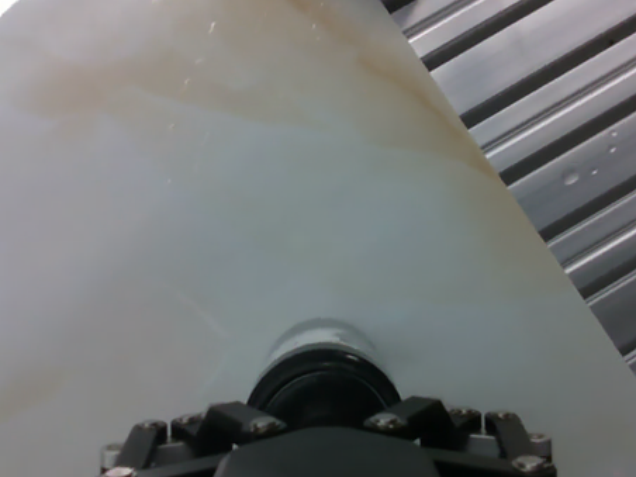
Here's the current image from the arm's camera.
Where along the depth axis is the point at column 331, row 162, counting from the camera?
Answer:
36.1 centimeters.
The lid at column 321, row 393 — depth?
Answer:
22.4 centimeters.
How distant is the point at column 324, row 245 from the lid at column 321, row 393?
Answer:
14.4 centimeters.
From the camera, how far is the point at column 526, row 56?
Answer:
36.4 centimeters.
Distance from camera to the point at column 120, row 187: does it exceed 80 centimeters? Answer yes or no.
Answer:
No.
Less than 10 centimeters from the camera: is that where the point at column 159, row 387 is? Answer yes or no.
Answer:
No.
